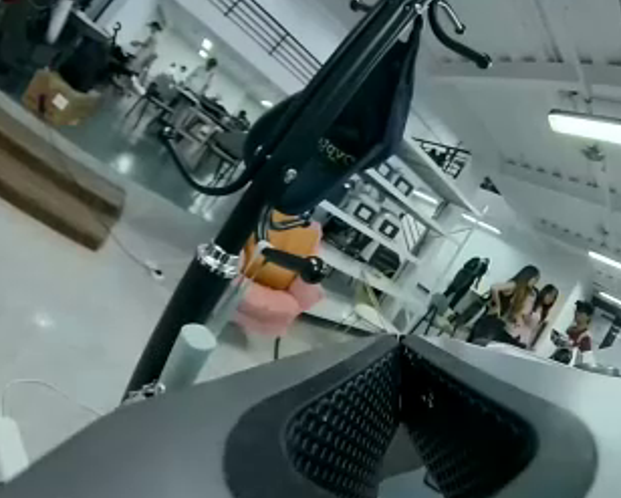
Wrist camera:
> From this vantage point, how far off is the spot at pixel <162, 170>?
About 3.3 m
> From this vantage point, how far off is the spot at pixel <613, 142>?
About 1.3 m
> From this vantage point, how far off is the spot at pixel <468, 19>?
About 1.7 m
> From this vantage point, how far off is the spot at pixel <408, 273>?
About 3.6 m
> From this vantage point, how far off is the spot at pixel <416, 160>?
About 2.6 m
